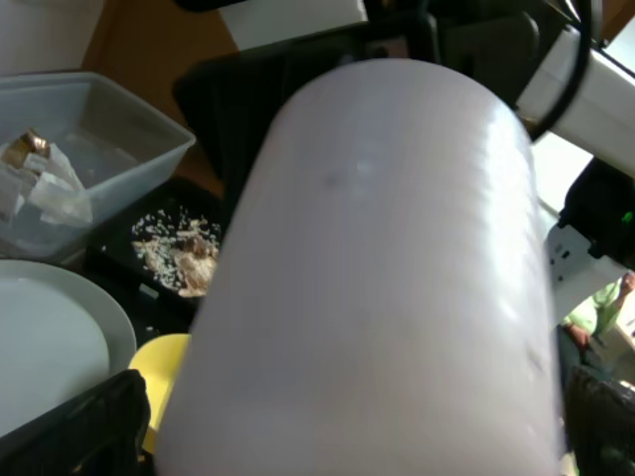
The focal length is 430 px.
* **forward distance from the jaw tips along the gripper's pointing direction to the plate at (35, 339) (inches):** 9.4
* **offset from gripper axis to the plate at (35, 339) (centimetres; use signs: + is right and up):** -29.7, -18.2
